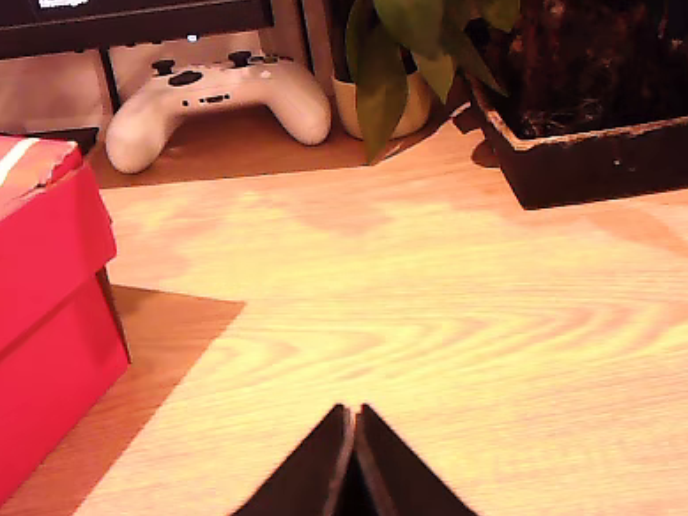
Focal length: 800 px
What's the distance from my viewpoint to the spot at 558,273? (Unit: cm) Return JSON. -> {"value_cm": 39.5}
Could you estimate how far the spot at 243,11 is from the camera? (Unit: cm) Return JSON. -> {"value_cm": 42.8}
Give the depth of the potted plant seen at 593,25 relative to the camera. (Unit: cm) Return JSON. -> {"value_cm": 46.7}
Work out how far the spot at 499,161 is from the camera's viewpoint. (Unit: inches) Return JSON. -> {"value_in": 18.8}
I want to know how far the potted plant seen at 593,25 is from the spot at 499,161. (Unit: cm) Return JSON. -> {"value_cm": 9.4}
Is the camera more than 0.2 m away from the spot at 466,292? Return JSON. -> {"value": true}
